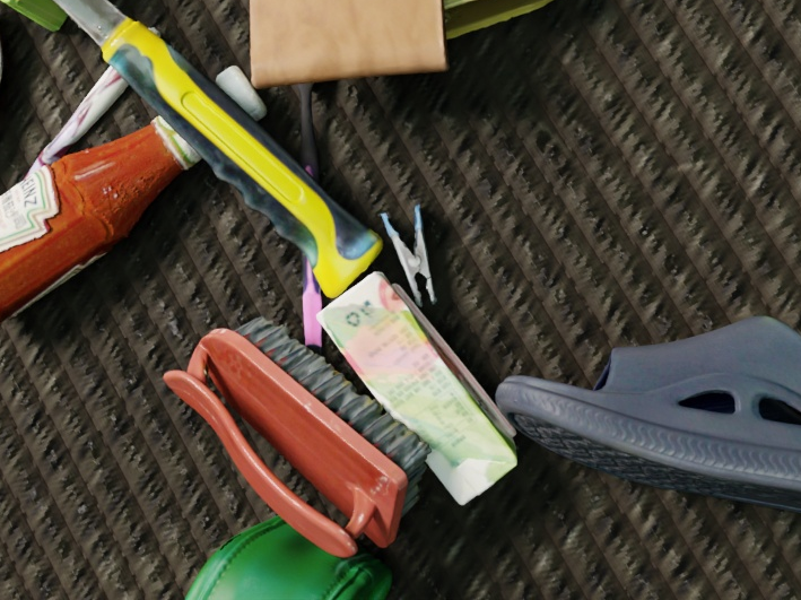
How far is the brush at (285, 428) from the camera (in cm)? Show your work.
Edge pixels: (189, 362), (395, 539)
Real size across the view ≈ 14.1 cm
Apparent size = √((395 − 189)² + (539 − 362)²) = 272 px
Focal length ≈ 1040 px
Distance = focal length × real size ÷ apparent size = 1040 × 14.1 ÷ 272 = 53.9 cm
